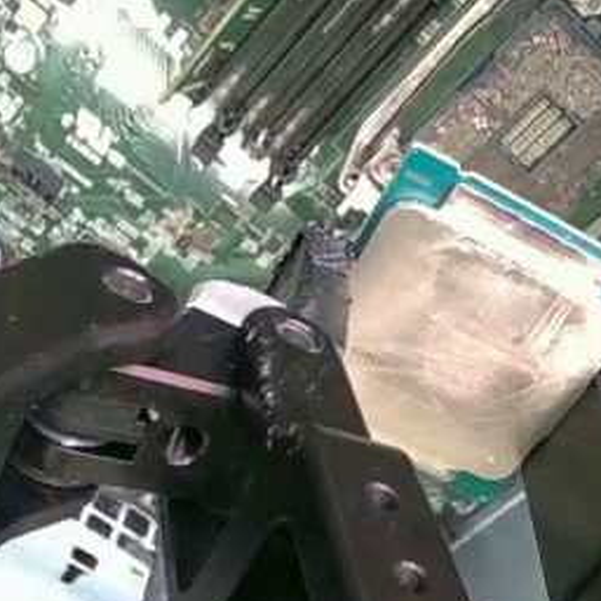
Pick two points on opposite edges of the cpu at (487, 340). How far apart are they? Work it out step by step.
Real span ≈ 4.2 cm
Edges: (352, 258), (579, 396)
Span in the image = √((579 - 352)² + (396 - 258)²) = 266 px
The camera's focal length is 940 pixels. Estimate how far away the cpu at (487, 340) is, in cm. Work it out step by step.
Depth = focal length × real span / span in the image = 940 × 4.2 / 266 = 14.8 cm
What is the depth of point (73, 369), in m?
0.091
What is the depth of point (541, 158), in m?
0.268
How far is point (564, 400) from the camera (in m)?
0.149
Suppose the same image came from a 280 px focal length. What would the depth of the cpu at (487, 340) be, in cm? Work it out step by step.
Depth = focal length × real span / span in the image = 280 × 4.2 / 266 = 4.4 cm
